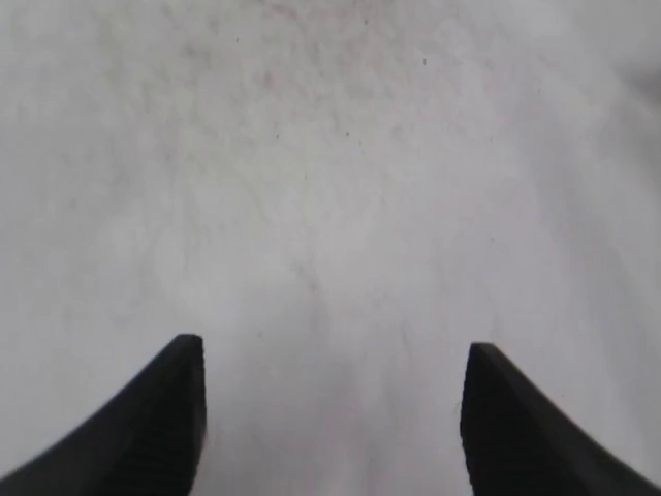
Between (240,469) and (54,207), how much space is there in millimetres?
120

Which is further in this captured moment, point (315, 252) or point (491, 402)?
point (315, 252)

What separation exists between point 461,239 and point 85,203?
0.542 feet

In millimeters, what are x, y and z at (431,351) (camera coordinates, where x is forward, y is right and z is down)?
(209, 41, 51)

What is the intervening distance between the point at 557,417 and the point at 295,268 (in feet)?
0.443

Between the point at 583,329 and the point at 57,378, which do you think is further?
the point at 583,329

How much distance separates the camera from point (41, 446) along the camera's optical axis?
0.160 meters

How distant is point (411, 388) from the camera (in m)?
0.199

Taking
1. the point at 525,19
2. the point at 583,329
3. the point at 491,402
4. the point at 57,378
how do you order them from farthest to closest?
the point at 525,19, the point at 583,329, the point at 57,378, the point at 491,402

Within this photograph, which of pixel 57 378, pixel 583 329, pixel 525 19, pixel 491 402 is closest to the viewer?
pixel 491 402

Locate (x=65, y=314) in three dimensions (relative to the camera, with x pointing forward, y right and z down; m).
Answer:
(0.179, -0.092, 0.031)

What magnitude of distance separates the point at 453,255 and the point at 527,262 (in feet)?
0.129

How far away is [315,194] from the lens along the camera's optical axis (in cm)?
23.5

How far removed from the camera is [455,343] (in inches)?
8.42

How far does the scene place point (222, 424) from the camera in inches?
6.99

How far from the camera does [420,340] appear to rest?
0.689 feet

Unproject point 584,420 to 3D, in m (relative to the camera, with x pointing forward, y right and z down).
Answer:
(0.218, 0.107, 0.082)

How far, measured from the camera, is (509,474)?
0.092 meters

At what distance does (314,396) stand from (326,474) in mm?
26

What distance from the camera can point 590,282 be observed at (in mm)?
254

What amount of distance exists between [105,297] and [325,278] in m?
0.084

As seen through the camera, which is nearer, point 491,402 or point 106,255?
point 491,402

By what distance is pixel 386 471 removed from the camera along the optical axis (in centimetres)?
18.2
